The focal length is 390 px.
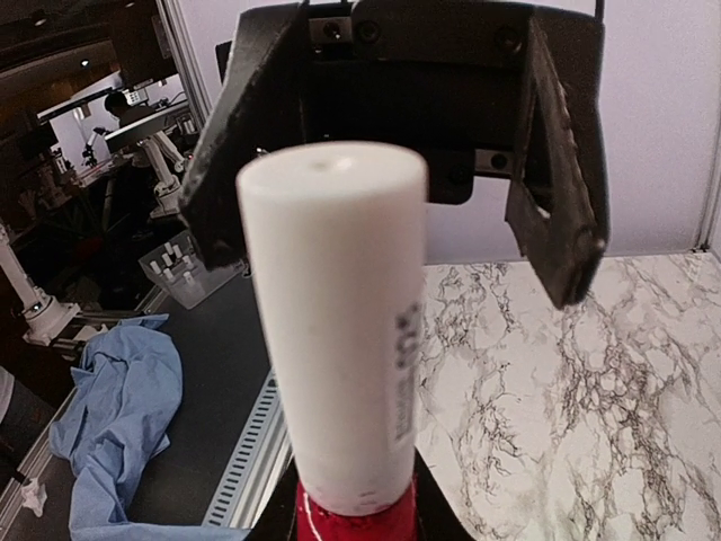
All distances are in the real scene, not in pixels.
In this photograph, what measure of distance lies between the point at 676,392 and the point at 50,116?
13.893 ft

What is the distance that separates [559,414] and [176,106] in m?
1.042

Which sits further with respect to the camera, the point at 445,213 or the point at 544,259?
the point at 445,213

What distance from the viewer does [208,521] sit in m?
0.392

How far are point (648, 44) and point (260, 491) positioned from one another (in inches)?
35.88

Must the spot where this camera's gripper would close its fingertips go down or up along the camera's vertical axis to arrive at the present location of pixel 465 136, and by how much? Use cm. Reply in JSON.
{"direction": "up", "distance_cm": 9.4}

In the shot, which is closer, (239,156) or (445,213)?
(239,156)

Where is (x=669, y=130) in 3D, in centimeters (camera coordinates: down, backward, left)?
(-25.6, -52.6, -59.7)

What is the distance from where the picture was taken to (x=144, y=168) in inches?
122.25

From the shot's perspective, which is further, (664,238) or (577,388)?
(664,238)

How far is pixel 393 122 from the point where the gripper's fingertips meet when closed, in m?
0.103

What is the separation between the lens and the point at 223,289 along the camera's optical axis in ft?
2.722

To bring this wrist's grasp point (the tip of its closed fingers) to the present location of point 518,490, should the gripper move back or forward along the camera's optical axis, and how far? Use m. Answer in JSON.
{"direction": "forward", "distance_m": 0.258}

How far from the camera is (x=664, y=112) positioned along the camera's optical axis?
1.680 ft

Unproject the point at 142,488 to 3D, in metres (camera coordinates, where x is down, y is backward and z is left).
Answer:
(0.315, -0.438, 0.297)

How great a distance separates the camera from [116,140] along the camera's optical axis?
822 millimetres

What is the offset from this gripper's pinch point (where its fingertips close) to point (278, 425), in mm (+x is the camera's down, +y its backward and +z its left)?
(167, -410, 101)

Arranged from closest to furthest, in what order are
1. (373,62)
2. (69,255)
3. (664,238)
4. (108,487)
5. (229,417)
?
(373,62) < (108,487) < (229,417) < (664,238) < (69,255)

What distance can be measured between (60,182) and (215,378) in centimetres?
300.4

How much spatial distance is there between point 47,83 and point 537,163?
17.193 feet

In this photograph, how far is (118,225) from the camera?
3.125 metres

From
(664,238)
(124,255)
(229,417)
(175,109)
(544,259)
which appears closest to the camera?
(544,259)

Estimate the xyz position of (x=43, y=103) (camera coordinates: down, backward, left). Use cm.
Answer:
(-186.0, -317.9, 348.7)

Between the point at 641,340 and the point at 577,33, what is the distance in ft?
1.864

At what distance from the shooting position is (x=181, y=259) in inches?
34.14

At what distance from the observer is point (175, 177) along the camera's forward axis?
1293mm

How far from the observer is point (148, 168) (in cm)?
310.2
